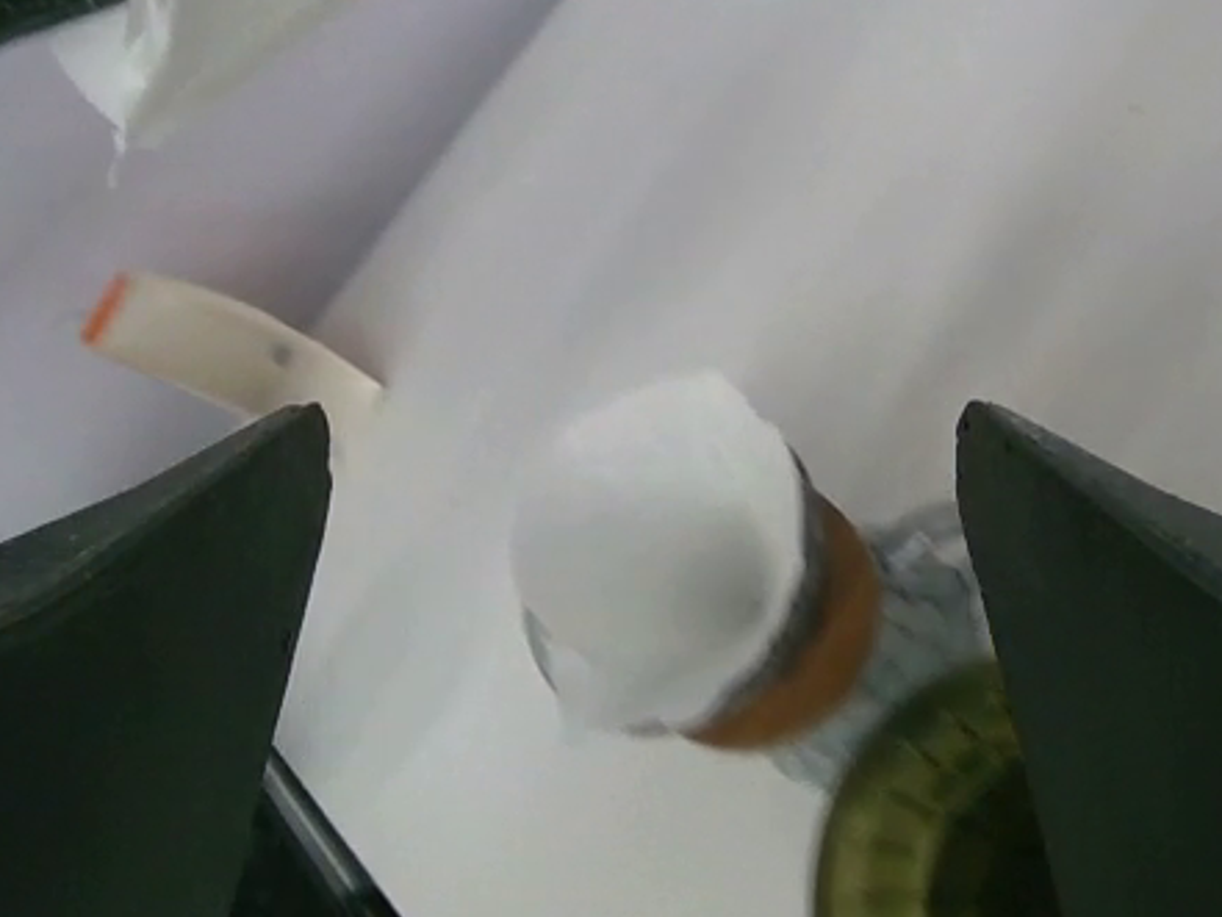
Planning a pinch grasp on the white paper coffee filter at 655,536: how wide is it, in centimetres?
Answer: 9.1 centimetres
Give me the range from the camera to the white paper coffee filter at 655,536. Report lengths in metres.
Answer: 0.377 metres
